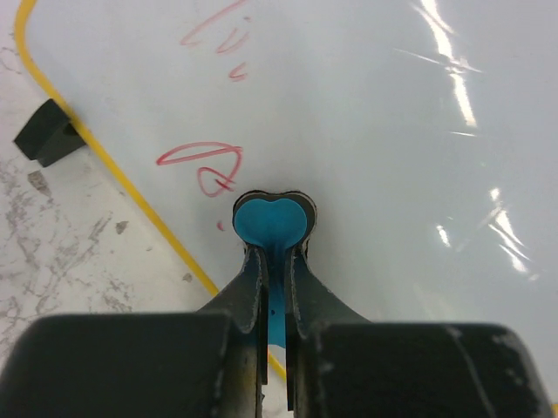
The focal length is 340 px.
The distance between the lens and the point at x=168, y=144 is 21.9 cm.
Comparing the point at x=17, y=271 with the point at x=50, y=87, the nearer to the camera is the point at x=17, y=271.
In this image, the depth of the point at x=448, y=332 is roughly 3.5 cm.
distance from the point at x=90, y=99 to the point at x=11, y=279 is roughly 11.1 cm
distance from the point at x=225, y=224 to the point at x=168, y=144 is roughly 6.2 cm
